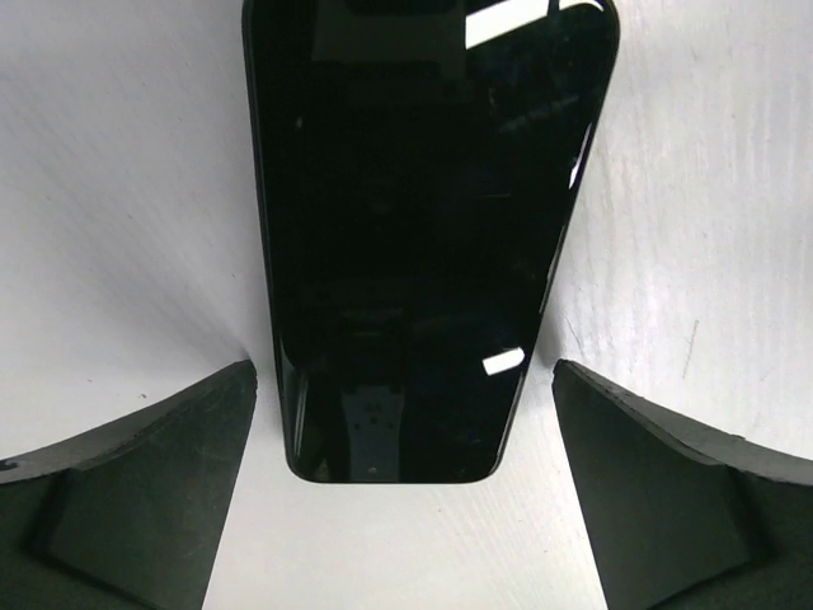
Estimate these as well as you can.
Q1. How far does the black phone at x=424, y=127 sit to either side of the jaws? Reply in plain English.
A1. 5 mm to the right, roughly.

Q2. How far forward until the jaws are level with the black phone? Reply in plain English.
A2. 12 mm from the fingertips.

